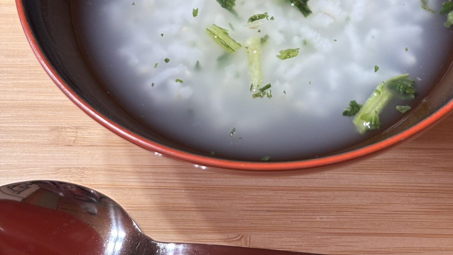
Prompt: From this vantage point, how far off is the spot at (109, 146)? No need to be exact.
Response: Approx. 0.30 meters

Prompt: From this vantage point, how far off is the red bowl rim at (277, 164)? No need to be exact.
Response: Approx. 0.26 meters

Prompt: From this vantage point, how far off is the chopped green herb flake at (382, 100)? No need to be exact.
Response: Approx. 0.29 meters

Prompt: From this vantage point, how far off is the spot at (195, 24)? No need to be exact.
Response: Approx. 0.31 meters

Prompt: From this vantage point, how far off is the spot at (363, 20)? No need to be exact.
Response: Approx. 0.31 meters

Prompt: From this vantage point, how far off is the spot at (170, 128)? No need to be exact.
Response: Approx. 0.29 meters

